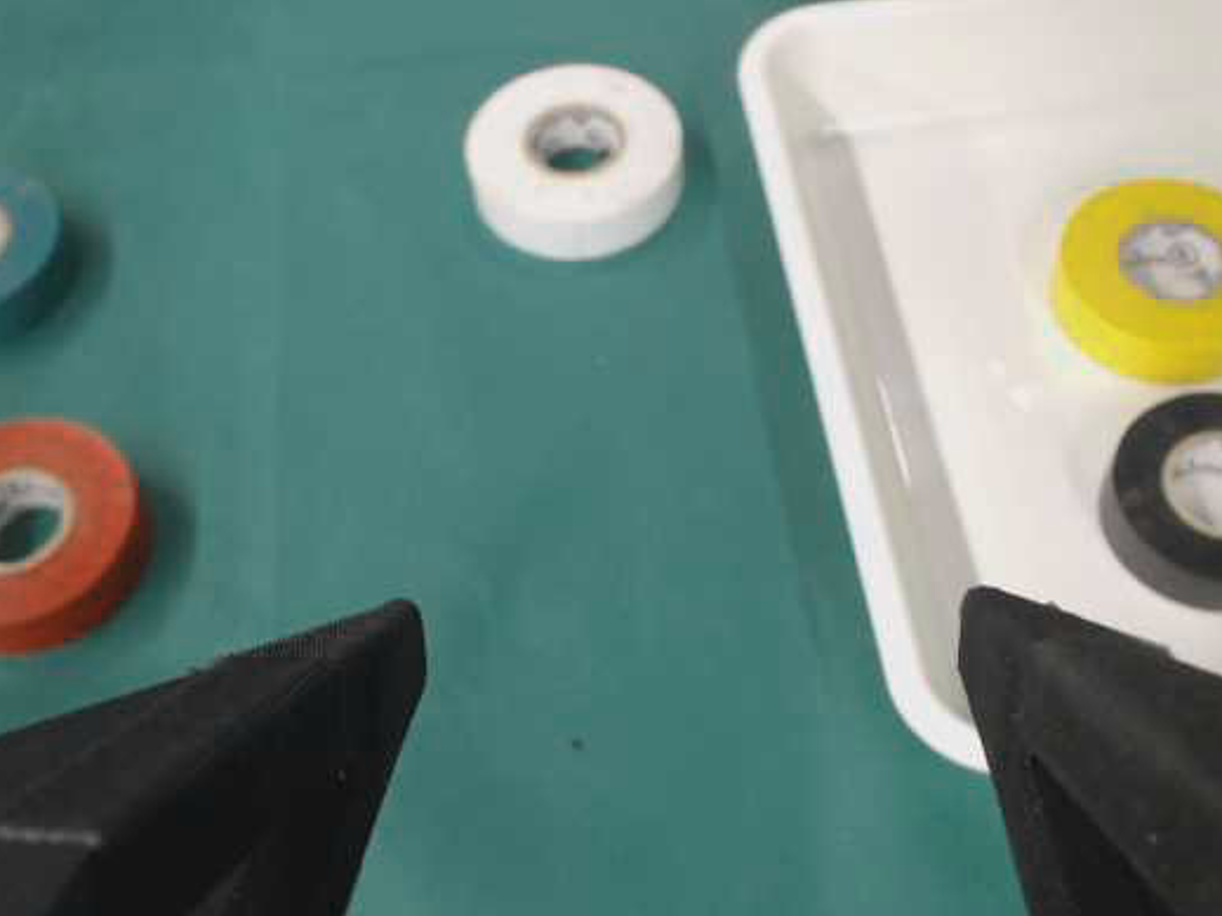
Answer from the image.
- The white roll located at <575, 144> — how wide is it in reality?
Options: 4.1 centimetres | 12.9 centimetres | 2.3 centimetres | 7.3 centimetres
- 7.3 centimetres
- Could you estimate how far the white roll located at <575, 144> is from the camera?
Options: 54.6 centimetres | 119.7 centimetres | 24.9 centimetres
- 54.6 centimetres
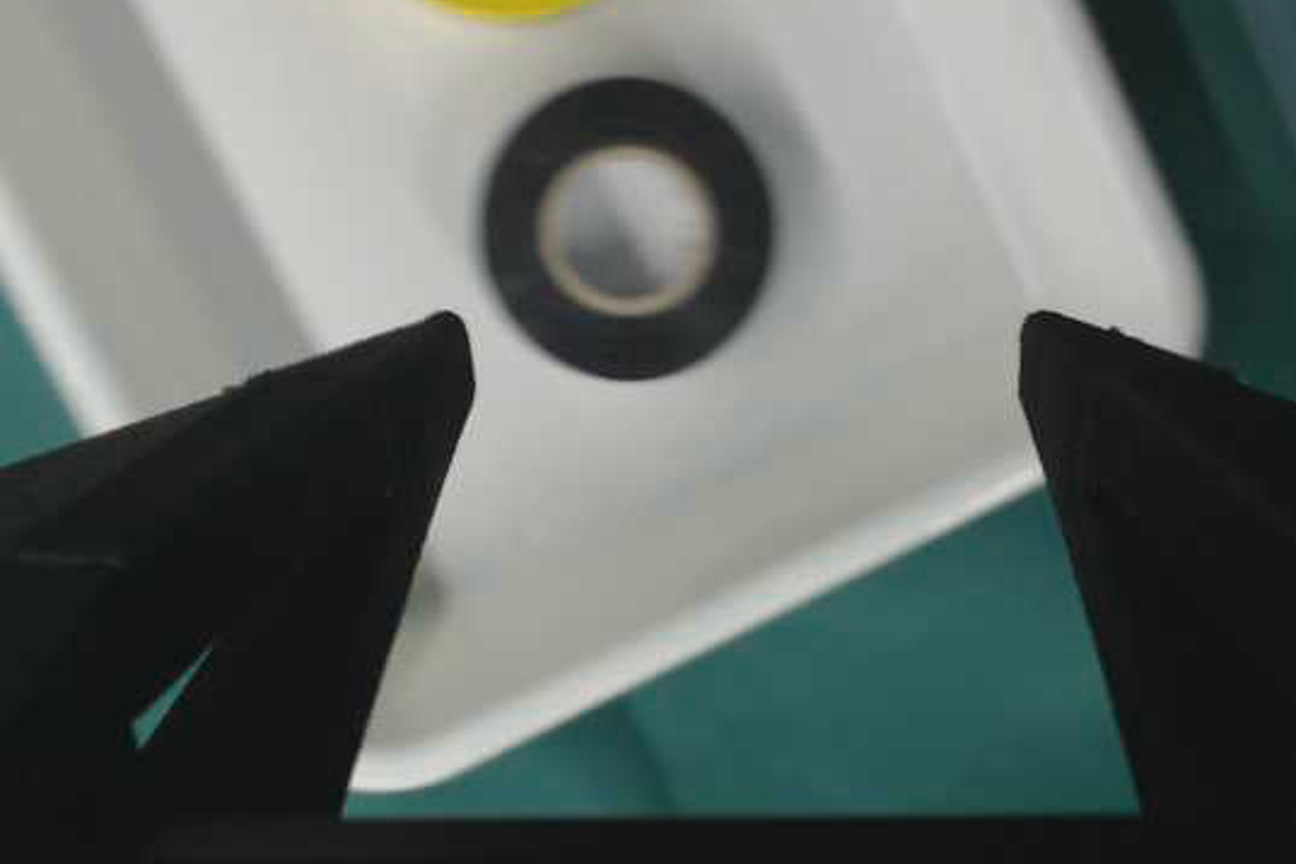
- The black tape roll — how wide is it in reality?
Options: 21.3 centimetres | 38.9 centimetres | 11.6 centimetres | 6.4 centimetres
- 6.4 centimetres
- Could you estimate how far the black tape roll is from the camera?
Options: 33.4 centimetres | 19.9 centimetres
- 33.4 centimetres
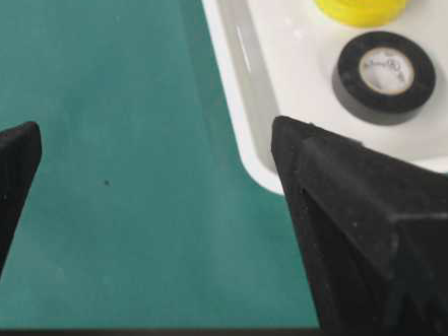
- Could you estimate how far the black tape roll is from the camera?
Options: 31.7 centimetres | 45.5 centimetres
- 45.5 centimetres
